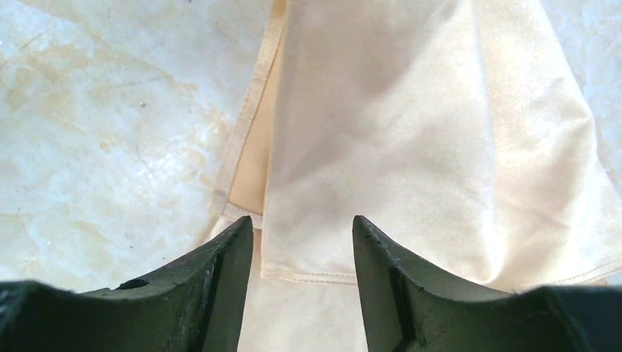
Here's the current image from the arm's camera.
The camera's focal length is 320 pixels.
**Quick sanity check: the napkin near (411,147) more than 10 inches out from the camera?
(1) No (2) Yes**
(1)

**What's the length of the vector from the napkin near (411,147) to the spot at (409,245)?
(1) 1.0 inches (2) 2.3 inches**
(2)

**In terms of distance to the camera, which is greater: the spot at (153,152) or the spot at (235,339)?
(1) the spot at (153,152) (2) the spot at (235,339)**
(1)

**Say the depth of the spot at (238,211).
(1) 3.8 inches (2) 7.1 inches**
(2)

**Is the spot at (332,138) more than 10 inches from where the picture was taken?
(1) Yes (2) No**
(2)

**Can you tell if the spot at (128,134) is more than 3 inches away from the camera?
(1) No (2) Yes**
(2)

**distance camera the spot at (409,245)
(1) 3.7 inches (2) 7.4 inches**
(2)

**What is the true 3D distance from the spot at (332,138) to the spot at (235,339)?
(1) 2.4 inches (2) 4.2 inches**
(2)

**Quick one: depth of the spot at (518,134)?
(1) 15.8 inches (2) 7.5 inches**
(2)

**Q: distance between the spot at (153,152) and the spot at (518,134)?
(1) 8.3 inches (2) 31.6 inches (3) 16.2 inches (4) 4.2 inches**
(1)

